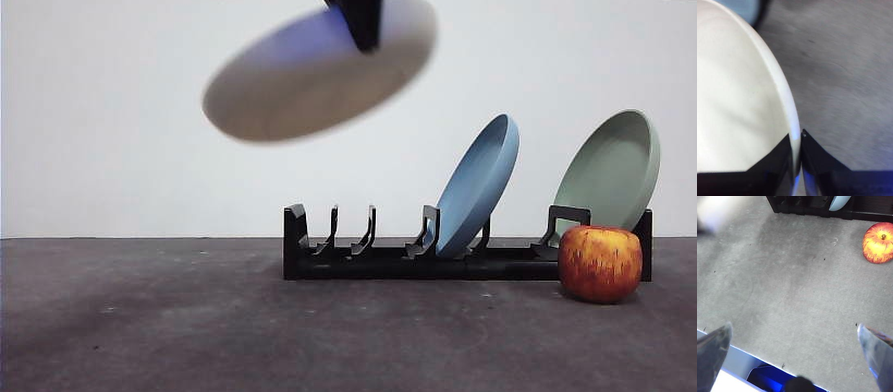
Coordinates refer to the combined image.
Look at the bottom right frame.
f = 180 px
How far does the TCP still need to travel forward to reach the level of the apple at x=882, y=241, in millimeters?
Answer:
Around 228mm forward.
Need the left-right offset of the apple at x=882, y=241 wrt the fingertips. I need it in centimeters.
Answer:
Roughly 15.4cm to the right.
